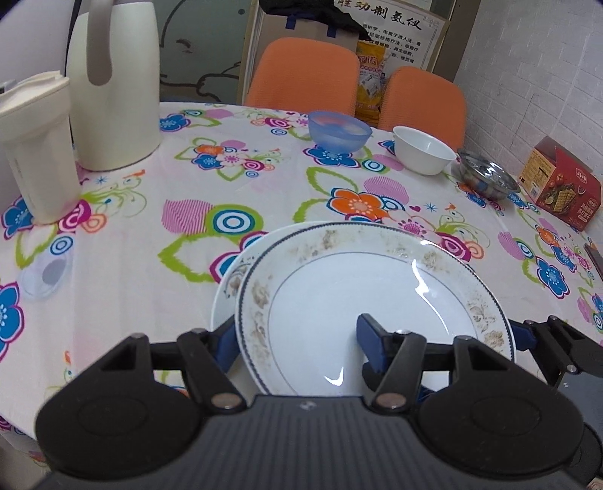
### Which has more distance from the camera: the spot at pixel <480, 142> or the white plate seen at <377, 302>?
the spot at pixel <480, 142>

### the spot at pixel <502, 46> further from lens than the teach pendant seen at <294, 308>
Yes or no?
not found

